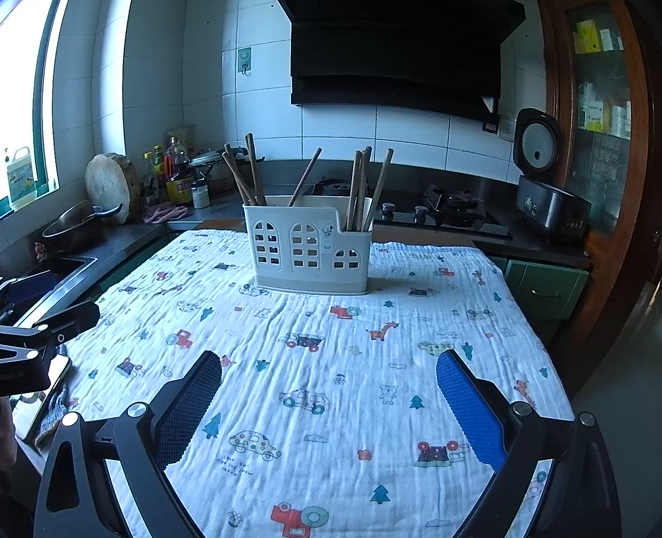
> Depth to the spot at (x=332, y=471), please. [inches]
It's roughly 7.4 in from the lens.
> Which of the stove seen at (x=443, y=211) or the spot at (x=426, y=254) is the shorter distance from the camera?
The spot at (x=426, y=254) is the nearer one.
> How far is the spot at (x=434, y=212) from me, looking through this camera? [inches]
About 35.5 in.
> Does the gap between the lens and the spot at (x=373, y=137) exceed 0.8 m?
yes
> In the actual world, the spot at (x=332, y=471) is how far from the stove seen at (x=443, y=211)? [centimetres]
Straight line: 88.7 cm.
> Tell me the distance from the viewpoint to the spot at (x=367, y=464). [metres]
Approximately 0.195 m.
